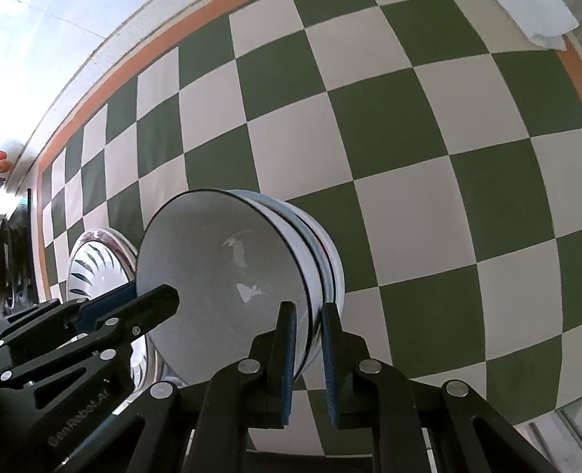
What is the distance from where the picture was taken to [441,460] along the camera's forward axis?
0.047 m

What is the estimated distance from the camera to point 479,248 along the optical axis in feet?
0.565

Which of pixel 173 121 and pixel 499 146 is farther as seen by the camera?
pixel 173 121

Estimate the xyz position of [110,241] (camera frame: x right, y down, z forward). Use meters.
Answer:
(-0.186, 0.005, 0.251)

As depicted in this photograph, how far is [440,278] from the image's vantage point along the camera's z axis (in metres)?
0.184

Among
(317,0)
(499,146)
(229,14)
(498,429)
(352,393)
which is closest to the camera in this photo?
(498,429)

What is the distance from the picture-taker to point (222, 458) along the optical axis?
44mm

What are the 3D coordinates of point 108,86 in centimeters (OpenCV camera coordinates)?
(-27.7, -22.1, 31.9)

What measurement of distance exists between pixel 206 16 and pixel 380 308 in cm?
35.8

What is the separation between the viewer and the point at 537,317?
0.153 metres

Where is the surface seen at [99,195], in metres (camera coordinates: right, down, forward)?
(-0.258, -0.054, 0.318)

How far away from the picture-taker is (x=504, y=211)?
0.537ft

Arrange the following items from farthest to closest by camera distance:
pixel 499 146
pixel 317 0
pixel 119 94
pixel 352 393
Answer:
pixel 119 94
pixel 317 0
pixel 499 146
pixel 352 393

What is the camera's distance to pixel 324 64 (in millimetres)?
206

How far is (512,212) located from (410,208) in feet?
0.264

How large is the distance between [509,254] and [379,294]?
106 mm

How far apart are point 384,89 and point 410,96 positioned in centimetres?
2.1

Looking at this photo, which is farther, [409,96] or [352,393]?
[409,96]

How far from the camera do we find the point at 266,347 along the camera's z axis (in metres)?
0.092

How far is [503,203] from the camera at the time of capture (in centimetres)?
16.4

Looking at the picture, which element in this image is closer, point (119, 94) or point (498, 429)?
point (498, 429)

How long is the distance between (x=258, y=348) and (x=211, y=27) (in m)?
0.323

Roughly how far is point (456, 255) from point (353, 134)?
0.386 feet
